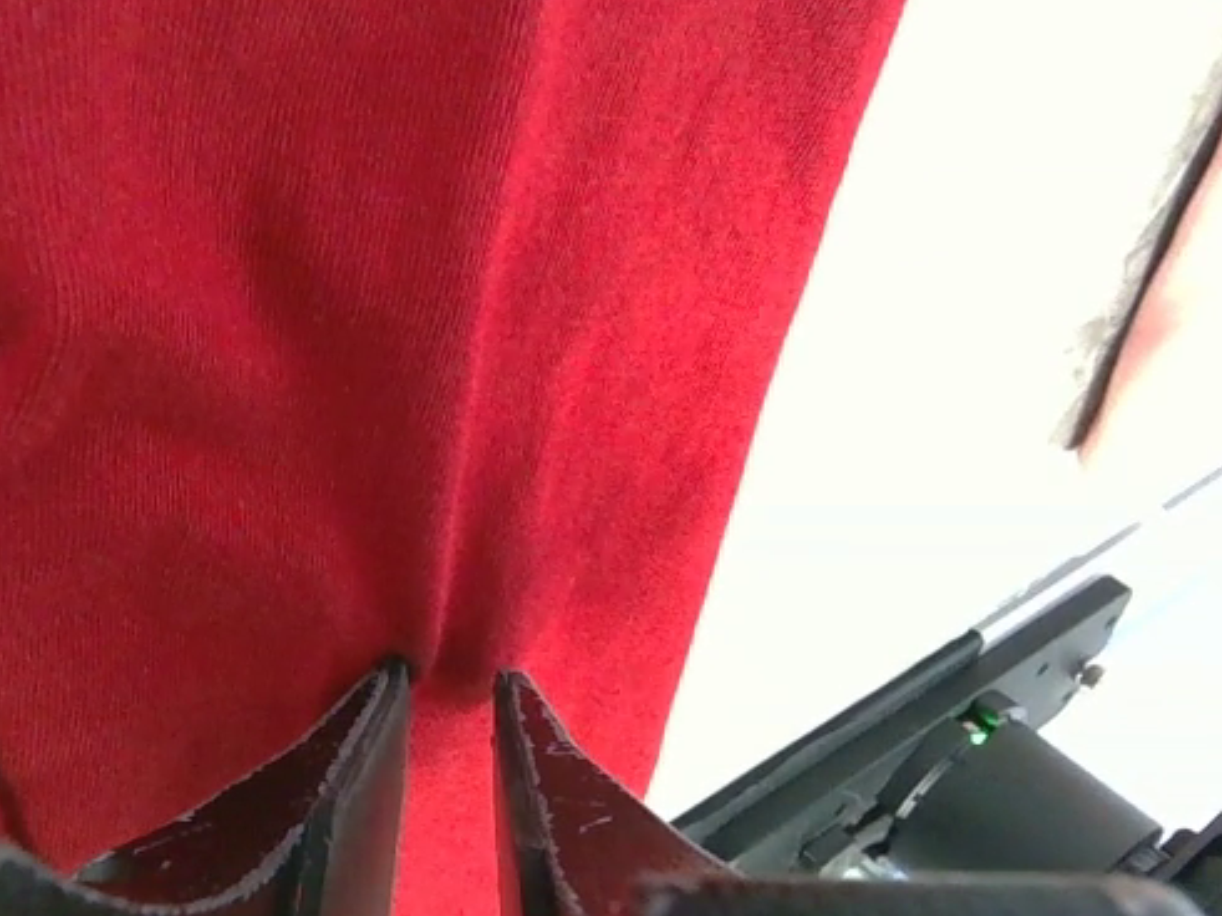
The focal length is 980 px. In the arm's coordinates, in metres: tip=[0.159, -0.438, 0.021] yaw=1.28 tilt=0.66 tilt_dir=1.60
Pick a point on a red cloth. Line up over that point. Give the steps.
Red cloth: pixel (187, 342)
Spot straight below the gripper: (434, 672)
Error right in the image ≈ -0.029 m
Error up in the image ≈ 0.064 m
Image right, in the arm's axes = (cos(yaw), sin(yaw)) = (cos(1.28), sin(1.28)) = (0.287, 0.958)
Image up, in the arm's axes = (-sin(yaw), cos(yaw)) = (-0.958, 0.287)
Move = error right × image right + error up × image up = -0.029 × (0.287, 0.958) + 0.064 × (-0.958, 0.287) = (-0.070, -0.009) m
New position = tip + move = (0.159, -0.438) + (-0.070, -0.009) = (0.089, -0.447) m
Distance to move = √((-0.070)² + (-0.009)²) = 0.071 m
Lined up before the move (within 0.02 m)? 0.071 ≥ 0.02, so no
